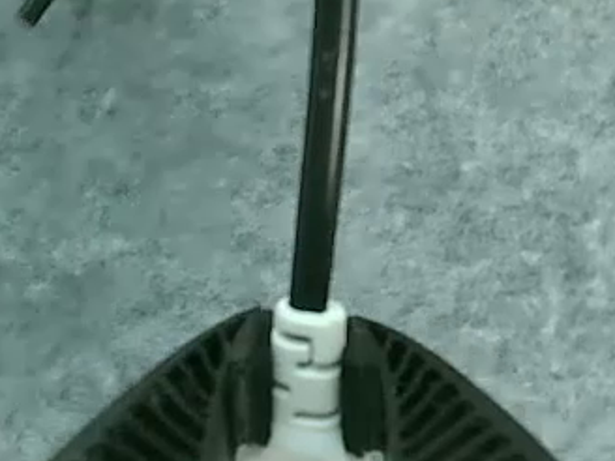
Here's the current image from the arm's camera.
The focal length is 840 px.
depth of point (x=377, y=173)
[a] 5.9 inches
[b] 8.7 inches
b
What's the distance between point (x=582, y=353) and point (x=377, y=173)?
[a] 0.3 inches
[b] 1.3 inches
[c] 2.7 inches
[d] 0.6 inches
c
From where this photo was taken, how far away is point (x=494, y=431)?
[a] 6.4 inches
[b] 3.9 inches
b
